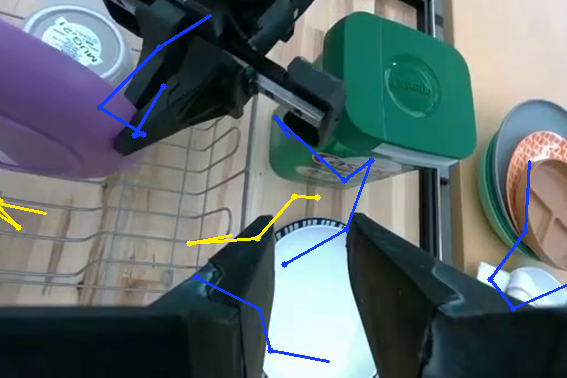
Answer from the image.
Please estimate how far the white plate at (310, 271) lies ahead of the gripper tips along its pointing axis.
About 30 centimeters, forward only.
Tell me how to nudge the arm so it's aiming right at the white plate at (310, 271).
Jog 3 centimeters right and 22 centimeters down.
